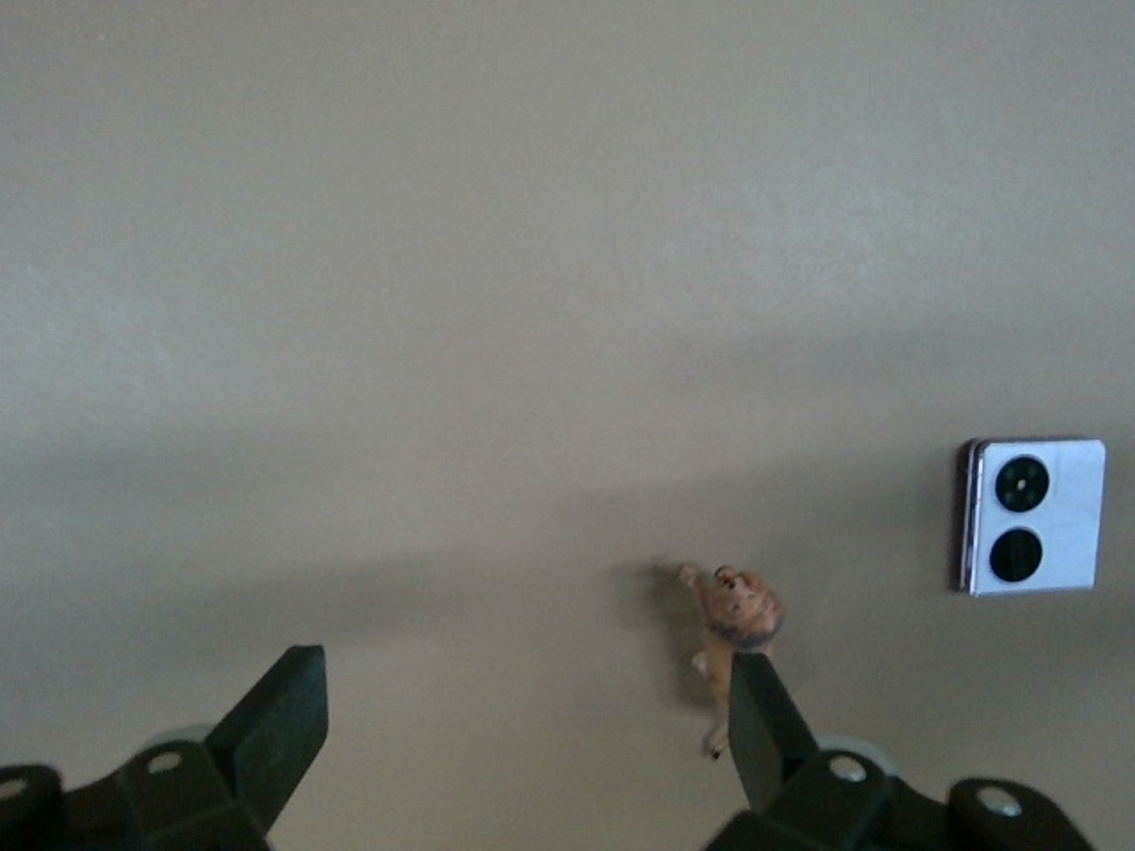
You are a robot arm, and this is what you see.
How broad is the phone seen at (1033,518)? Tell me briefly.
roughly 0.076 metres

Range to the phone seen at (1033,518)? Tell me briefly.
Looks like 0.364 metres.

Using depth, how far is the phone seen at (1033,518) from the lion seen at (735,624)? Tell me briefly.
Around 0.190 metres, point to point.

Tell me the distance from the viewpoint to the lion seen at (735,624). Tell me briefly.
Depth: 0.300 metres.

